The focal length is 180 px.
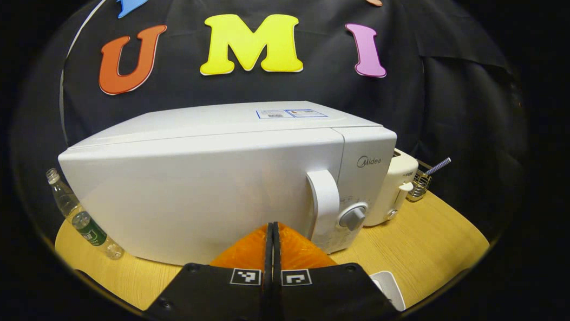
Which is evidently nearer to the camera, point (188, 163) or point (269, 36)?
point (188, 163)

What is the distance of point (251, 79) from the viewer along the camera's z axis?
0.488 meters

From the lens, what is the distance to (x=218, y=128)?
13.8cm

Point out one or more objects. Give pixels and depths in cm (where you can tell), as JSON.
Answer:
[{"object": "white microwave oven", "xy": [225, 179], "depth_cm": 12.4}, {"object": "plastic bottle", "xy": [87, 223]}, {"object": "door handle", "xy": [324, 202], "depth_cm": 12.7}, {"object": "dial", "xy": [352, 217], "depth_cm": 17.5}]

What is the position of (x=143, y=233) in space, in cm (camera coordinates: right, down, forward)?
(-16.3, 10.2, 13.4)

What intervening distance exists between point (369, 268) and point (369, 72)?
719 mm

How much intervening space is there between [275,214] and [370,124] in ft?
0.480

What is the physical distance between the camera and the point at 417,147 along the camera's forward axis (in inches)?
28.72

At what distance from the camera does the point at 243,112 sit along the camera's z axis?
0.222 metres

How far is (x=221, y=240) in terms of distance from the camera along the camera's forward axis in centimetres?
15.8

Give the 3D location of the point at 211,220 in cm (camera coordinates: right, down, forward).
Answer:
(-6.6, 6.4, 14.1)

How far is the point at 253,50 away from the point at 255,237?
22.91 inches

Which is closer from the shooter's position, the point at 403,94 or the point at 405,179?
the point at 405,179

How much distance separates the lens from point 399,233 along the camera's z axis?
0.896 ft

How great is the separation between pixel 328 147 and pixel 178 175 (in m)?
0.119

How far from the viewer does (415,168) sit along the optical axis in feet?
0.820

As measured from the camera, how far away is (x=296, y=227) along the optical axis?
0.170m
